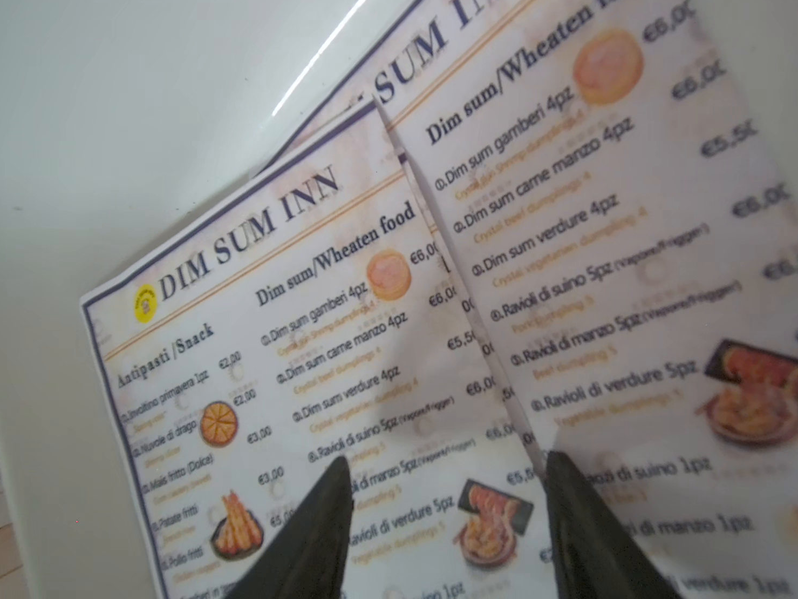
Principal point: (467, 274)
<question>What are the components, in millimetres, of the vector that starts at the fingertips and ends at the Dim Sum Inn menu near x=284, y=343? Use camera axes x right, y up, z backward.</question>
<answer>(-53, 30, -17)</answer>
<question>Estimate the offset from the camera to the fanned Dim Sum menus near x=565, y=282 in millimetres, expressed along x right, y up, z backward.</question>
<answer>(27, -3, -87)</answer>
